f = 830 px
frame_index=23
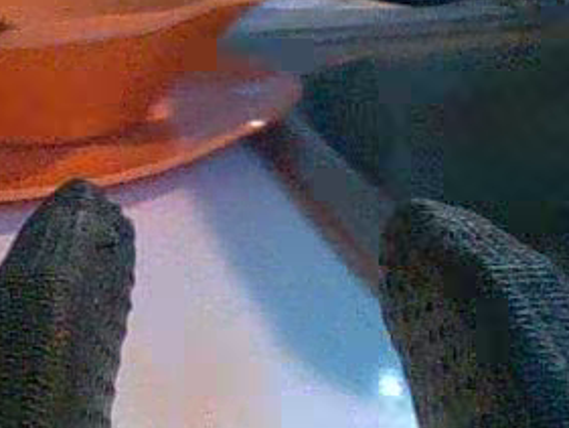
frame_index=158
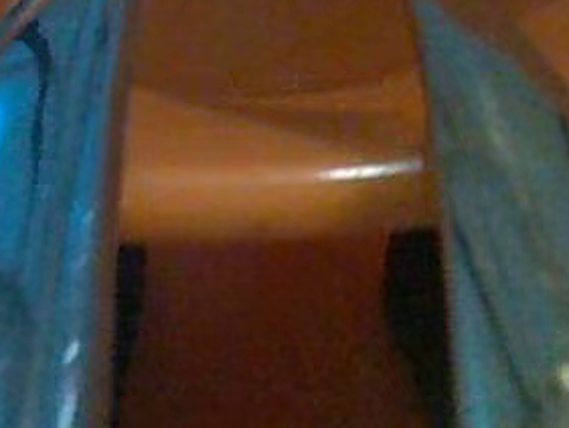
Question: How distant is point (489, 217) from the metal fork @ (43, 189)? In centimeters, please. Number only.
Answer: 3.1

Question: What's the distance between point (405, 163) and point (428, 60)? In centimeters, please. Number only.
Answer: 1.0

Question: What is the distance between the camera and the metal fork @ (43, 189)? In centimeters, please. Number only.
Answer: 5.6

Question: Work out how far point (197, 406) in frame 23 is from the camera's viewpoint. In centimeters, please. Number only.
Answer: 18.8

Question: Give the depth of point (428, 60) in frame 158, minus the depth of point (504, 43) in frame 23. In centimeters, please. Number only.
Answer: -44.1

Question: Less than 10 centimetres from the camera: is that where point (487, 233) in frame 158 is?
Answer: yes

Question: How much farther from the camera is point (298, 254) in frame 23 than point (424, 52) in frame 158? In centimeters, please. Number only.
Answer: 18.2

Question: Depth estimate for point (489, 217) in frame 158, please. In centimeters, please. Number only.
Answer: 5.9

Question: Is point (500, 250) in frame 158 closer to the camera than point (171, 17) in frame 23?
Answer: yes

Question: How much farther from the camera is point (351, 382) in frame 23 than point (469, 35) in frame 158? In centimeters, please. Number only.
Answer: 12.6

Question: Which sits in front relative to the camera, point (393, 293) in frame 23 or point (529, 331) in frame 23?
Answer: point (529, 331) in frame 23

